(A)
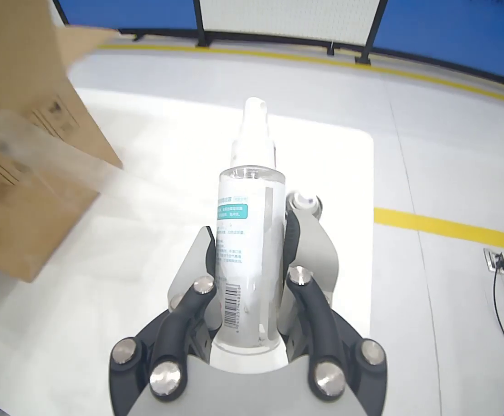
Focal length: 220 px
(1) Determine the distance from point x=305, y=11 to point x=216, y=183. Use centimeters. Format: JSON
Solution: {"estimate_cm": 219.2}
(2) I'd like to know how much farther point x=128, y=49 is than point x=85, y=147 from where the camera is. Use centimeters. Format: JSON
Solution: {"estimate_cm": 182.8}
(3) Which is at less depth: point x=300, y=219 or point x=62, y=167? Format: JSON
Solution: {"estimate": "point x=300, y=219"}
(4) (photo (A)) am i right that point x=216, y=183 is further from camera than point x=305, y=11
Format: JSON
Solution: {"estimate": false}
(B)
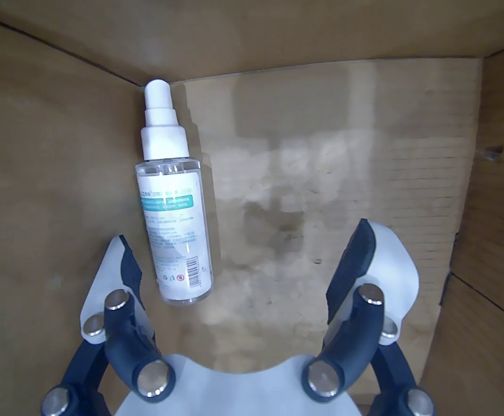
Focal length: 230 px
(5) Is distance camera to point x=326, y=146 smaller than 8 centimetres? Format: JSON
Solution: {"estimate": false}
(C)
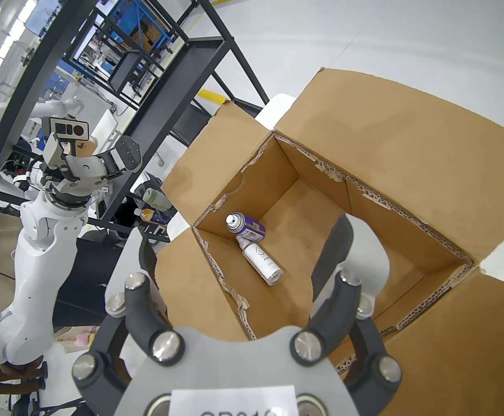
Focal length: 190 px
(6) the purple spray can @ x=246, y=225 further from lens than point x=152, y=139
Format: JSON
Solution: {"estimate": false}
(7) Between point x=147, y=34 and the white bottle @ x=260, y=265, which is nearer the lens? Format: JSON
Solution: {"estimate": "white bottle @ x=260, y=265"}
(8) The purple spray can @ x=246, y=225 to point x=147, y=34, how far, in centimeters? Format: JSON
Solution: {"estimate_cm": 351.1}
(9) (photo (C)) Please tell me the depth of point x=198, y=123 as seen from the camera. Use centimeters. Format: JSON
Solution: {"estimate_cm": 151.4}
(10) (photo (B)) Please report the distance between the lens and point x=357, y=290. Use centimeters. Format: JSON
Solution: {"estimate_cm": 7.8}
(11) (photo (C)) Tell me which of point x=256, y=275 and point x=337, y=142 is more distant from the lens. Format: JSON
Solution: {"estimate": "point x=256, y=275"}
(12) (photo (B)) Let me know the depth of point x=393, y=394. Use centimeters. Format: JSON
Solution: {"estimate_cm": 6.5}
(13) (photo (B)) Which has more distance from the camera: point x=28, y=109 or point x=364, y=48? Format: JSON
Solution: {"estimate": "point x=364, y=48"}
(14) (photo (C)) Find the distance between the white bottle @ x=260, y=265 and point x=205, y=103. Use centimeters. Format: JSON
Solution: {"estimate_cm": 186.0}
